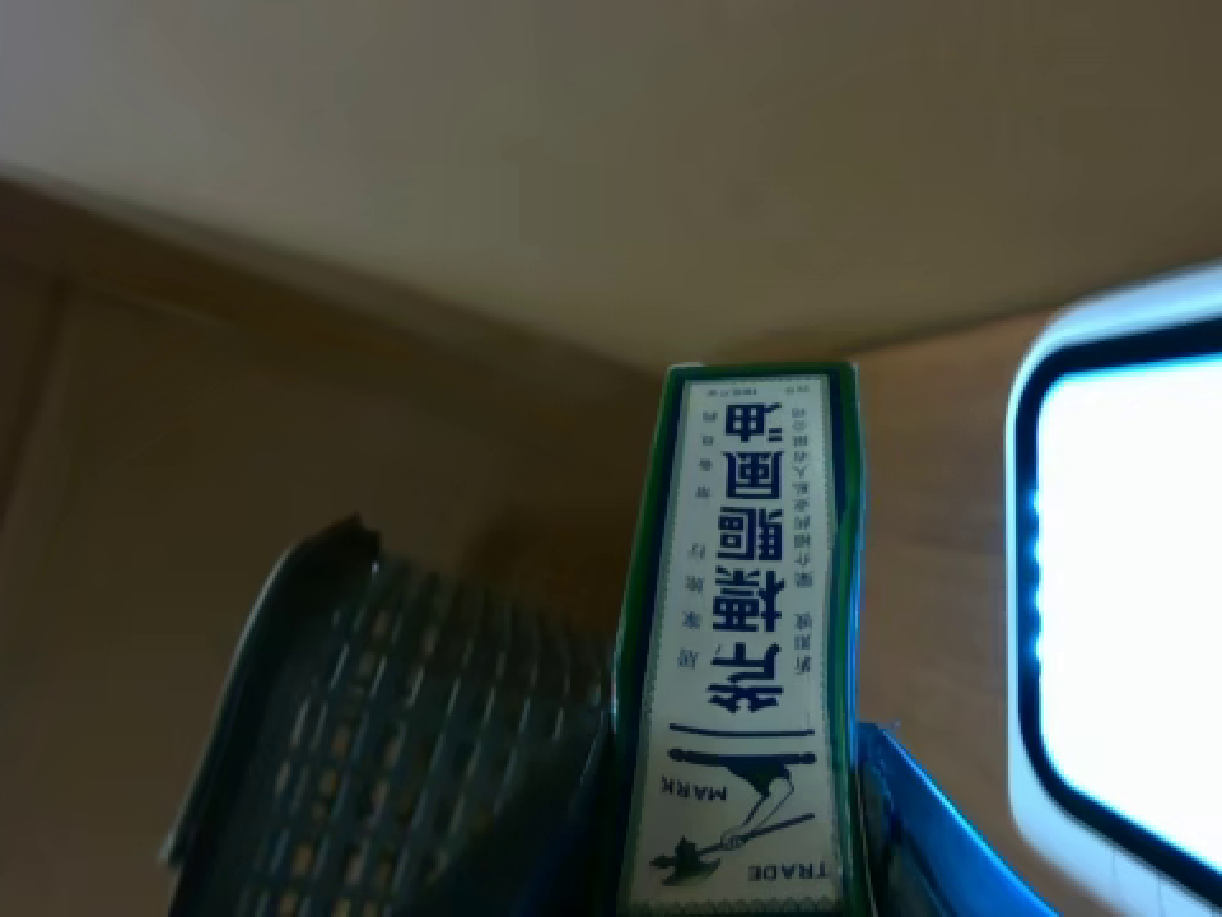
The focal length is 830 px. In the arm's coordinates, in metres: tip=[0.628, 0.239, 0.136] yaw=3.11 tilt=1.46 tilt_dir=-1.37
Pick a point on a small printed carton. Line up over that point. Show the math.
Small printed carton: pixel (739, 663)
Spot straight below the gripper: (1189, 877)
Offset right in the picture ≈ 0.015 m (measured parallel to the ground, though from here the point appears left of the landing spot)
Offset up in the picture ≈ 0.002 m
Picture right, in the arm's axes = (cos(yaw), sin(yaw)) = (cos(3.11), sin(3.11)) = (-1.000, 0.032)
Picture up, in the arm's axes = (-sin(yaw), cos(yaw)) = (-0.032, -1.000)
Move = offset right × picture right + offset up × picture up = 0.015 × (-1.000, 0.032) + 0.002 × (-0.032, -1.000) = (-0.015, -0.002) m
Target = tip + move = (0.628, 0.239) + (-0.015, -0.002) = (0.613, 0.237) m
Distance to move = √((-0.015)² + (-0.002)²) = 0.015 m
Lined up before the move (within 0.02 m)? 0.015 < 0.02, so yes
